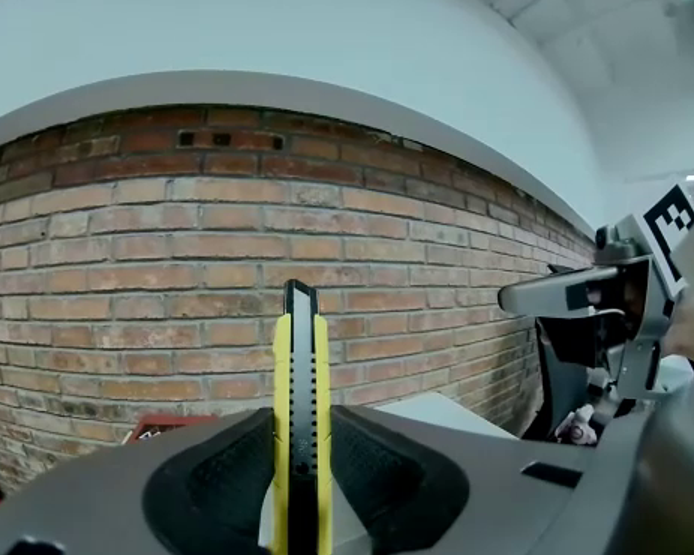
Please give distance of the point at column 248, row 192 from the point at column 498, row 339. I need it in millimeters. 908 millimeters
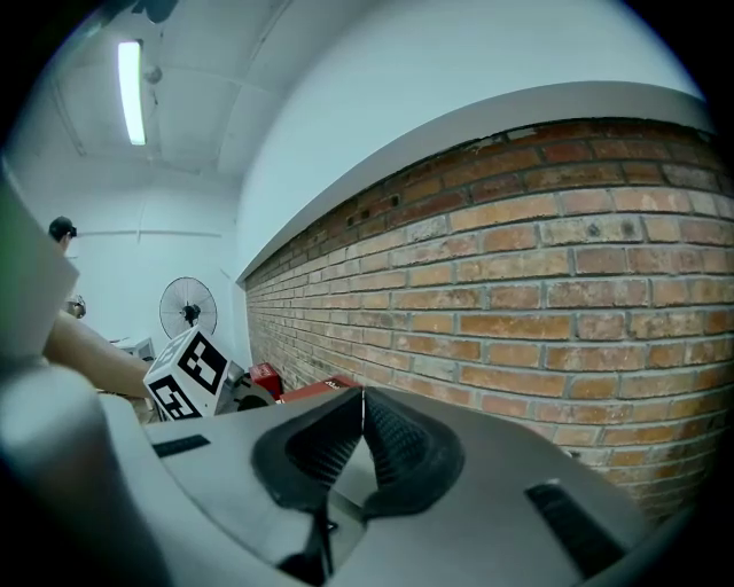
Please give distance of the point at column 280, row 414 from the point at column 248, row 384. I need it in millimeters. 199 millimeters
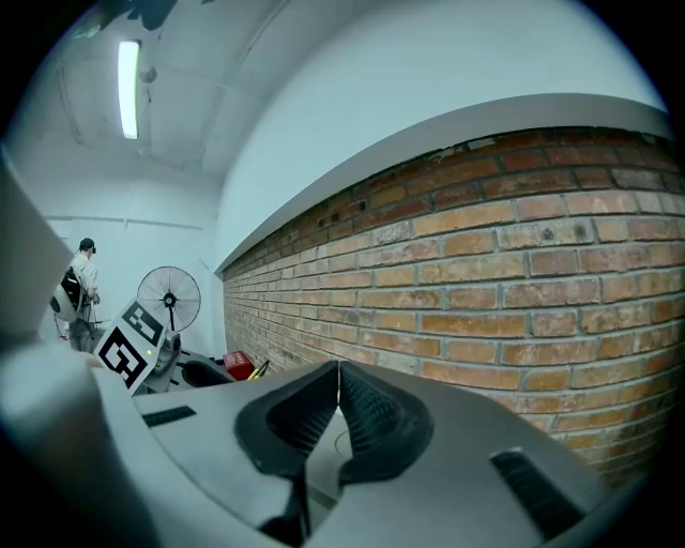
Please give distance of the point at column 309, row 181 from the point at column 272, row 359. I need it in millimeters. 935 millimeters
